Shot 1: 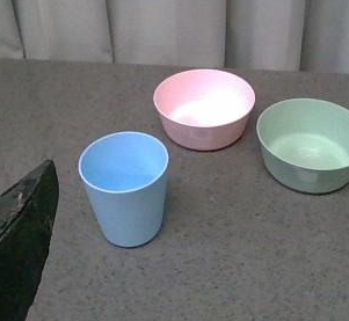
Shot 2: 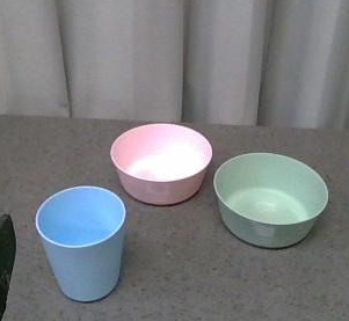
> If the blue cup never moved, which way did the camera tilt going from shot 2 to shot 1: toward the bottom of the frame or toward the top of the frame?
toward the bottom of the frame
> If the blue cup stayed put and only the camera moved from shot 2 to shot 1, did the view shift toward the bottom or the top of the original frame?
the bottom
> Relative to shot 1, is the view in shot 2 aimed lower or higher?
higher
